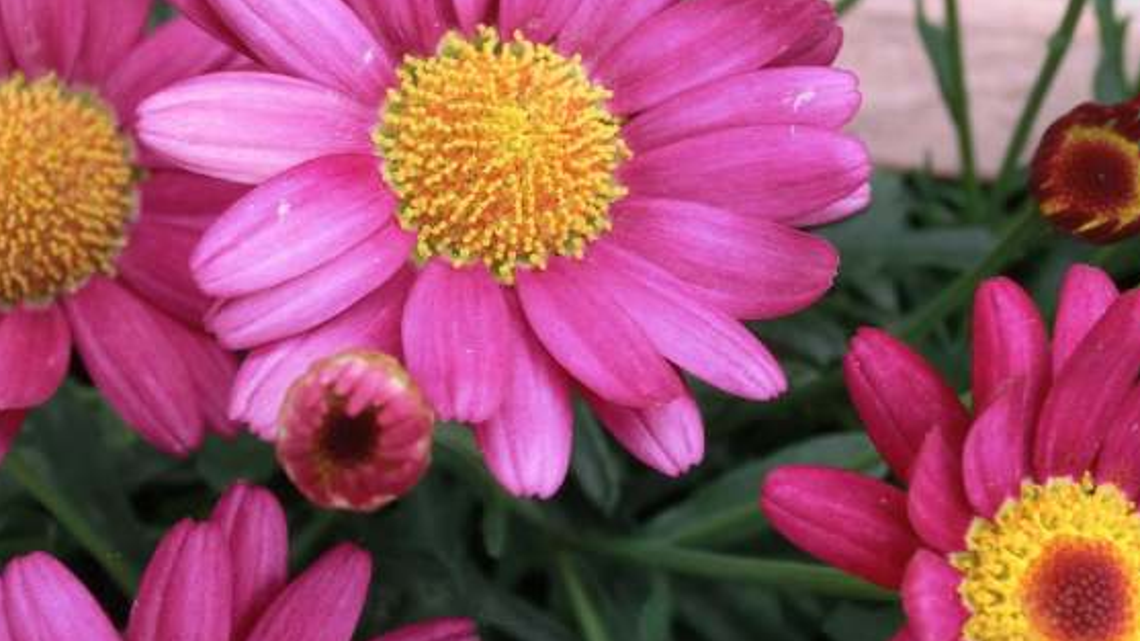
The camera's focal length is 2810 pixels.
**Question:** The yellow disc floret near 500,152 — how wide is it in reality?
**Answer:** 0.020 m

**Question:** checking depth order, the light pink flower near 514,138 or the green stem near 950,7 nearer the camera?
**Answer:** the light pink flower

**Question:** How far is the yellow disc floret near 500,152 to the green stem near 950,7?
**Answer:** 0.070 m

